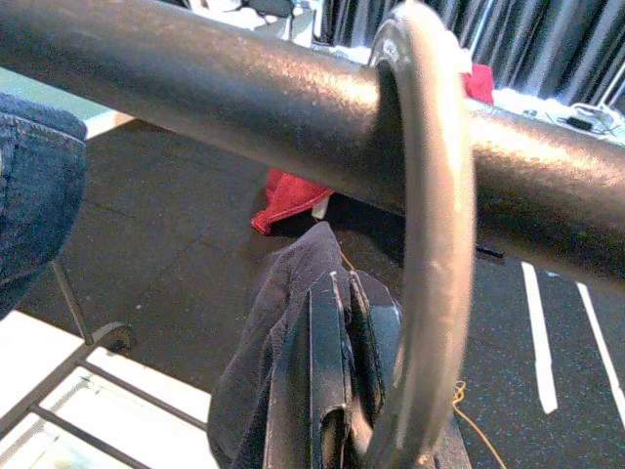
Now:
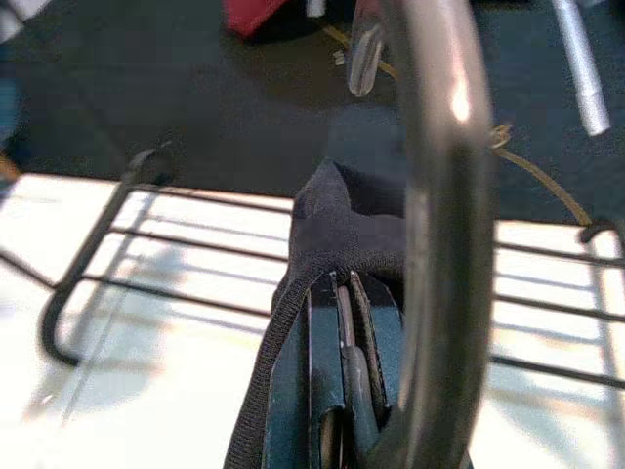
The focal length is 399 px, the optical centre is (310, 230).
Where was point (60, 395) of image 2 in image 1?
out of view
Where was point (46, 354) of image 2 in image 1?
out of view
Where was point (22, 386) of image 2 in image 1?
out of view
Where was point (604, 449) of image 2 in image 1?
out of view
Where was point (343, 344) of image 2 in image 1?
on the gripper
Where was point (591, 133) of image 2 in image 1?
[539, 410]
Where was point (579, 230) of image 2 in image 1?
out of view
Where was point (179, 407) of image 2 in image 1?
out of view
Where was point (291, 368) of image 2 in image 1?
on the gripper
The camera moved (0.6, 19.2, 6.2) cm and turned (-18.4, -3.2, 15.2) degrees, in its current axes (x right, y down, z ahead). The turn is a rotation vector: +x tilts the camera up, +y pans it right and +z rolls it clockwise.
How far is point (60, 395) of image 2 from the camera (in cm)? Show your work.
Match in image 1: out of view, so can't triangulate
Depth ≈ 75.7 cm
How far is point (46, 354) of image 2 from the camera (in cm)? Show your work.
Match in image 1: out of view, so can't triangulate
Depth ≈ 71.8 cm
